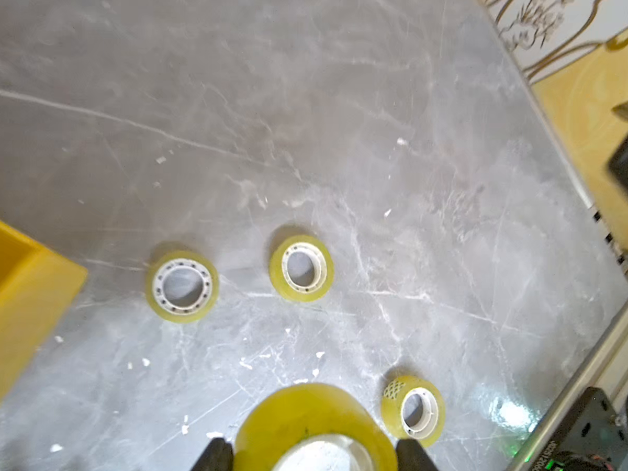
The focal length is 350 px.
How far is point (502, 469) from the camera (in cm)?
31.6
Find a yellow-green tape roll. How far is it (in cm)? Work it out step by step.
Pixel: (303, 244)
Opposite edges: (301, 235), (301, 301)
Size in the image = 301 − 235 = 66 px
Real size ≈ 4.6 cm
Distance = focal length × real size ÷ size in the image = 350 × 4.6 ÷ 66 = 24.4 cm
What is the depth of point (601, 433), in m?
0.345
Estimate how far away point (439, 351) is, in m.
0.311
